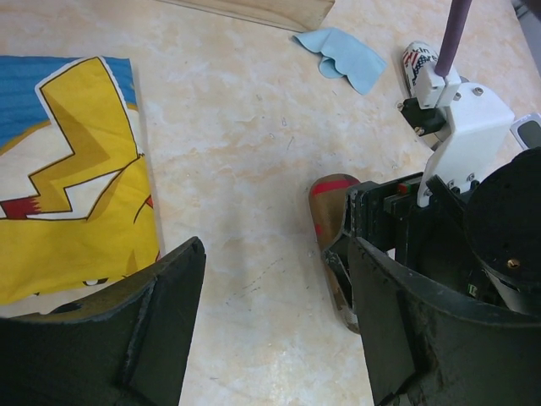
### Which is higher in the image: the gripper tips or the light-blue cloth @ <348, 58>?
the light-blue cloth @ <348, 58>

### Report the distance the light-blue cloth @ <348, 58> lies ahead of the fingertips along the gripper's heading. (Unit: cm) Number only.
33.7

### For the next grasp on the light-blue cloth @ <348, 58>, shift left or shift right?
right

